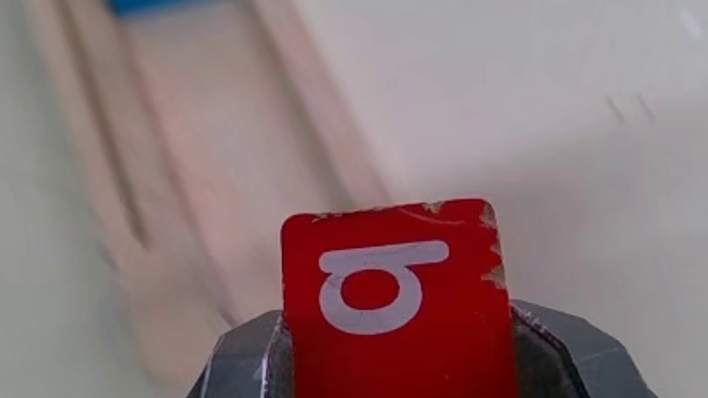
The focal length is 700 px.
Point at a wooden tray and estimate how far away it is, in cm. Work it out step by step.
Location: (213, 129)
Edges: (72, 128), (314, 45)
Size in the image = sqrt((314 - 72)^2 + (128 - 45)^2) = 256 px
Physical size: about 6.2 cm
Depth = focal length * physical size / size in the image = 700 * 6.2 / 256 = 17.0 cm
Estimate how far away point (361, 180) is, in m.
0.157
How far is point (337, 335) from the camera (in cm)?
9.8
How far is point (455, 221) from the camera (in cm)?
10.2
